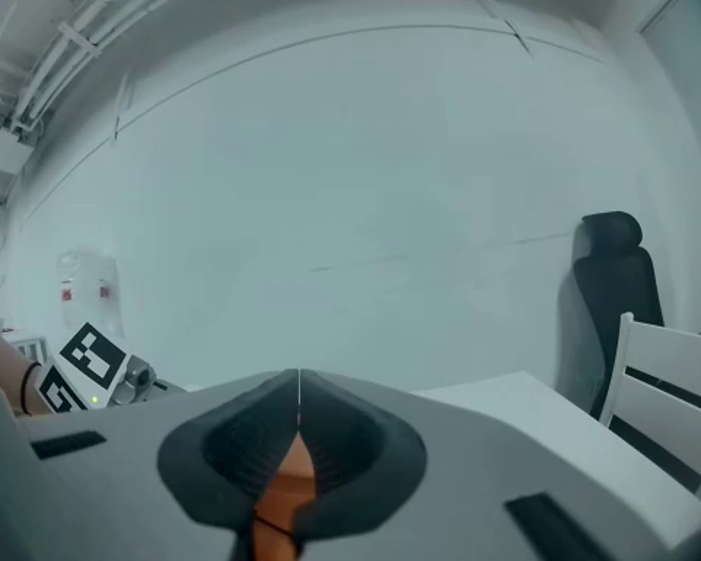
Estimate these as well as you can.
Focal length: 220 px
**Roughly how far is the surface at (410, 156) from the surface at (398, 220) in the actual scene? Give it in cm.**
Estimated: 23.8 cm.

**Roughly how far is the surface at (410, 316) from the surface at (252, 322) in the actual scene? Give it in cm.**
Estimated: 54.9 cm.

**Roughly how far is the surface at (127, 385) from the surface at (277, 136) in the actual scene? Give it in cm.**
Estimated: 87.7 cm.

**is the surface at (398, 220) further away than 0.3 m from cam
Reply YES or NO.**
YES

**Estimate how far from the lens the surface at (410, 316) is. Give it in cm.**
Estimated at 73.4 cm.

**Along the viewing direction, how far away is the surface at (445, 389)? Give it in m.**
Close to 0.479 m.

